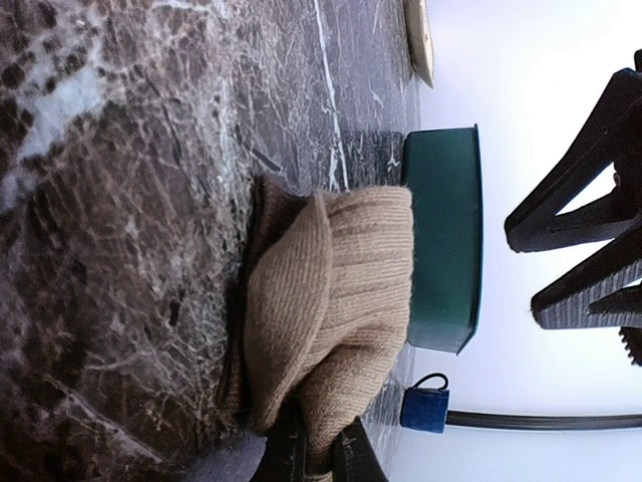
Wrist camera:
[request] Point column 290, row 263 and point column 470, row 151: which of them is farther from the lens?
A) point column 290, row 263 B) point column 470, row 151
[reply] B) point column 470, row 151
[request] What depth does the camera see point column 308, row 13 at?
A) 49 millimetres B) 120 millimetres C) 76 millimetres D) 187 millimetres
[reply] B) 120 millimetres
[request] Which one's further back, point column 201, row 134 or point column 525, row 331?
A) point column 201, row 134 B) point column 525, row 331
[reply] B) point column 525, row 331
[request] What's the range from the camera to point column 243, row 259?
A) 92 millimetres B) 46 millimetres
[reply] A) 92 millimetres
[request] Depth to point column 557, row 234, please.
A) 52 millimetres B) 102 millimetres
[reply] B) 102 millimetres
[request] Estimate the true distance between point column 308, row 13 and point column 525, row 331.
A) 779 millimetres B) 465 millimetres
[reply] A) 779 millimetres
